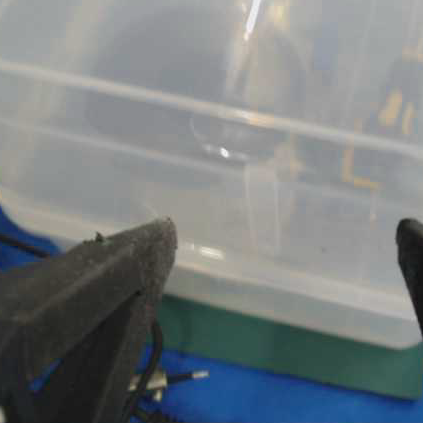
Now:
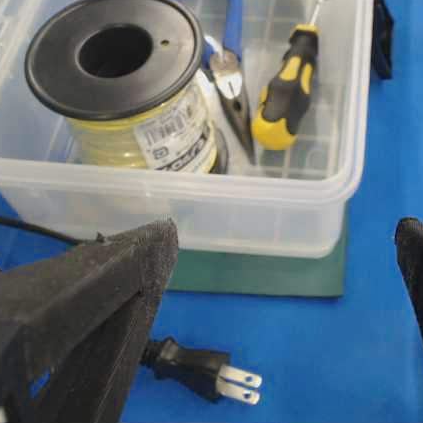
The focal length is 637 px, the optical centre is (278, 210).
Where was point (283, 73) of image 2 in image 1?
[383, 113]
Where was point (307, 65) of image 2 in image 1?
[409, 107]
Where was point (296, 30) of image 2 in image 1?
[399, 58]
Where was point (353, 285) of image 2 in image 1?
out of view
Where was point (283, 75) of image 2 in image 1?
[383, 115]
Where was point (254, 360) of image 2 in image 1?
out of view
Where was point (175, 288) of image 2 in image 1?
[230, 361]
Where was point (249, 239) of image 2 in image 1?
[323, 322]
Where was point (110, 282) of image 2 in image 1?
on the gripper
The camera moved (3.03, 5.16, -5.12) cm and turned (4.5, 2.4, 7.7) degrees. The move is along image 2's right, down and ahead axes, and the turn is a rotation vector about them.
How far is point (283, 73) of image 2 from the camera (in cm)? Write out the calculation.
Match in image 1: (383, 113)
Lens distortion: small
With the camera's turn undone = (383, 113) rotated by (-4.5, -2.4, -7.7) degrees = (345, 153)
Parallax in y = 153 - 73 = 80 px
Pixels from centre = 153 - 210 = -57 px
Depth = (focal length * move down - pixels from centre * move ahead) / parallax = (637 * 5.16 - (-57) * (-5.12)) / 80 = (3286.92 - 291.84) / 80 = 2995.08 / 80 = 37.4 cm
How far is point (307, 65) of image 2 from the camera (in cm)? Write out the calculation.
Match in image 1: (409, 107)
Lens distortion: small
With the camera's turn undone = (409, 107) rotated by (-4.5, -2.4, -7.7) degrees = (369, 144)
Parallax in y = 144 - 65 = 79 px
Pixels from centre = 144 - 210 = -66 px
Depth = (focal length * move down - pixels from centre * move ahead) / parallax = (637 * 5.16 - (-66) * (-5.12)) / 79 = (3286.92 - 337.92) / 79 = 2949 / 79 = 37.3 cm
